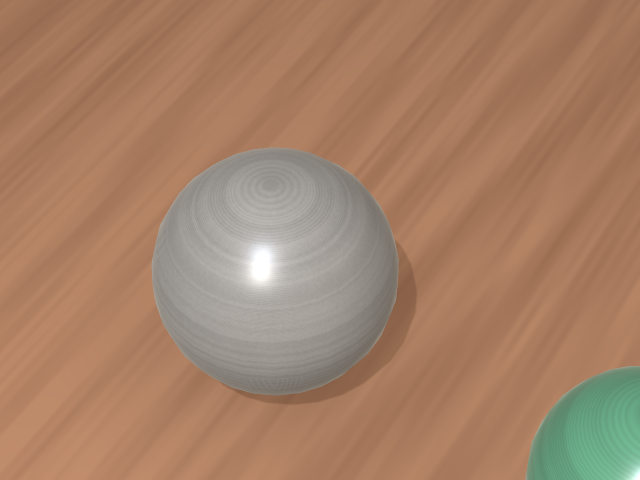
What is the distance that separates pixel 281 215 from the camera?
1.114 ft

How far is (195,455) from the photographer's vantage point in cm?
37.0

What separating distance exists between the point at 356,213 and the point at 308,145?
4.08 inches

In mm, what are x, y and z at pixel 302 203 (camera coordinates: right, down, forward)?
(-4, -9, 342)

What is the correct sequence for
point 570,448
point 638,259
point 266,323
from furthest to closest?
1. point 638,259
2. point 266,323
3. point 570,448

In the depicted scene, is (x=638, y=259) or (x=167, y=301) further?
(x=638, y=259)

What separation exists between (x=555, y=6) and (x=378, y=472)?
207mm

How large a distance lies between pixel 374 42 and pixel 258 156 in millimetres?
140

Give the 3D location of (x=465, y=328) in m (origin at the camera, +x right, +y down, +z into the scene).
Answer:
(0.042, 0.026, 0.398)

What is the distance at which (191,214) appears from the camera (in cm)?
34.8

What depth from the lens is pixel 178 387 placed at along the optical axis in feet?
1.264

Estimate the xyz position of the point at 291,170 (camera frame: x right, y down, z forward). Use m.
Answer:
(-0.007, -0.018, 0.349)

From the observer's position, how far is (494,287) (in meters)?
0.408

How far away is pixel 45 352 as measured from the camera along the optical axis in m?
0.394

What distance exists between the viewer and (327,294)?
340 mm

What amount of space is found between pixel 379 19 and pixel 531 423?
17.8 cm

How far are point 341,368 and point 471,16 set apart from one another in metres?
0.183

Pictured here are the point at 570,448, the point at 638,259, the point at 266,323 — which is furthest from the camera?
the point at 638,259

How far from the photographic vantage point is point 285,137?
0.452 meters

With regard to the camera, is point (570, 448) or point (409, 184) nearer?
point (570, 448)

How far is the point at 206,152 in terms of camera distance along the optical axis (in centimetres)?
44.7
